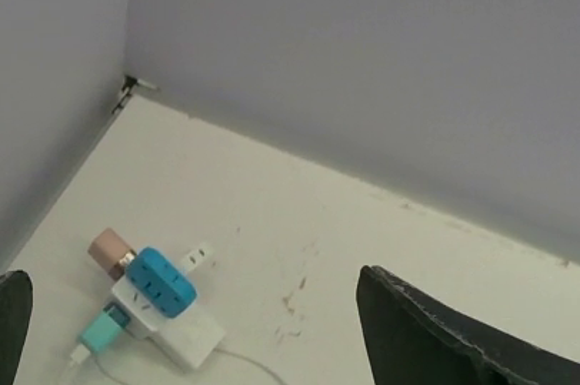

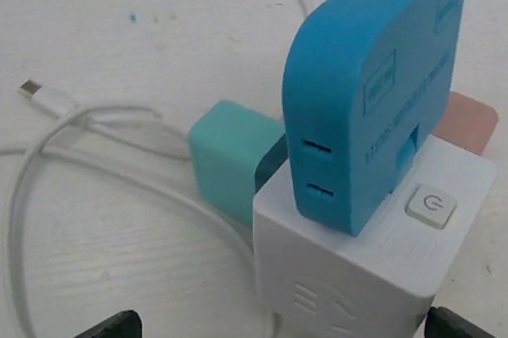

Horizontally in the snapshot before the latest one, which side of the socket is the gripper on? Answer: Right.
